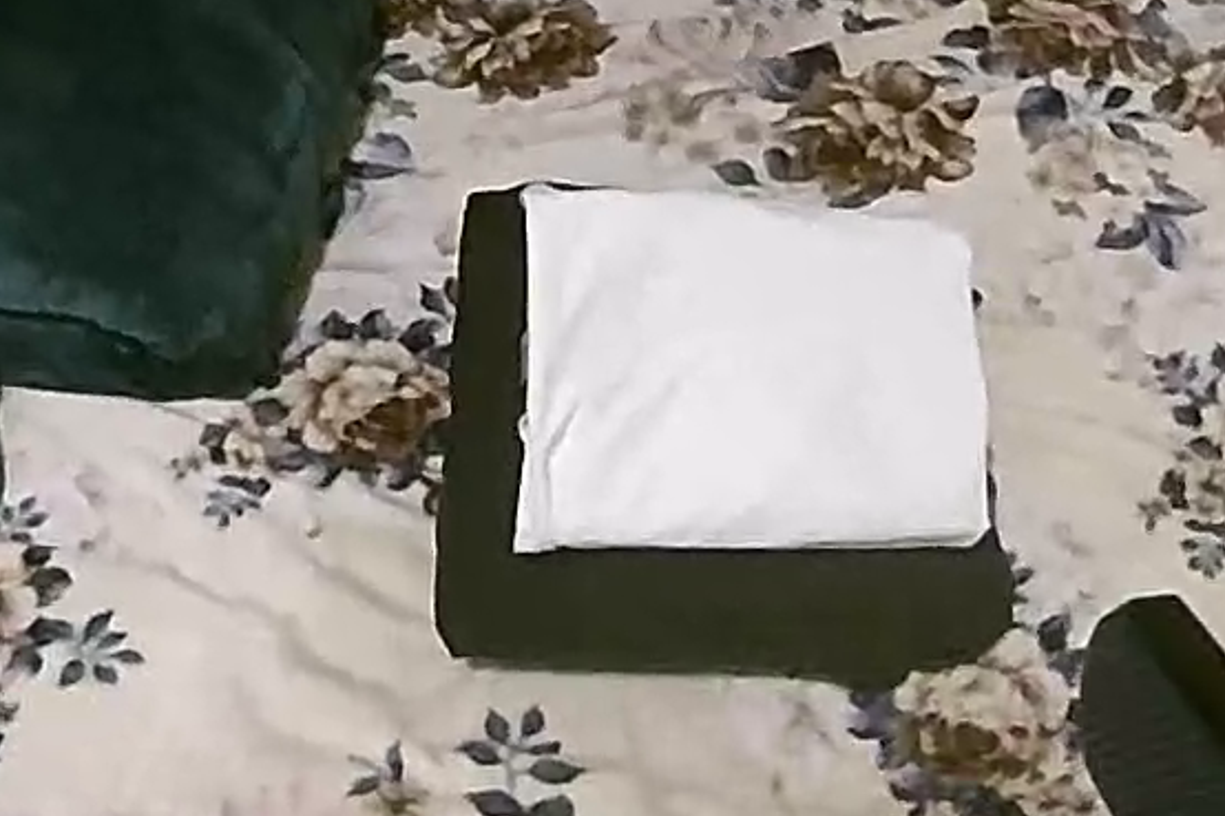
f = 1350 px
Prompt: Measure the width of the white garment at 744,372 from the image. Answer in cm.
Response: About 23.3 cm, judging by the image.

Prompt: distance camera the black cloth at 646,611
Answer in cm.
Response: It's roughly 67.2 cm from the lens.

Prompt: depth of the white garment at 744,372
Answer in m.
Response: 0.665 m.

